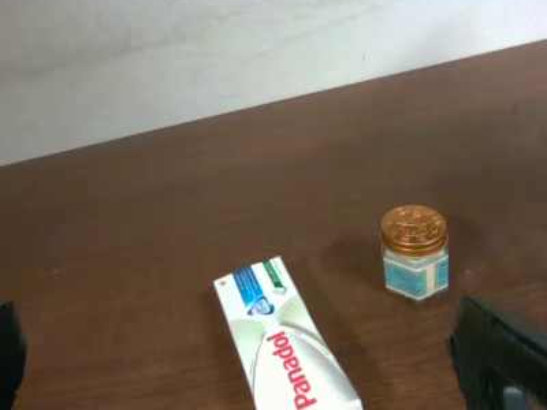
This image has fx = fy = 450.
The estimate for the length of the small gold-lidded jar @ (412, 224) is 6.0 cm.
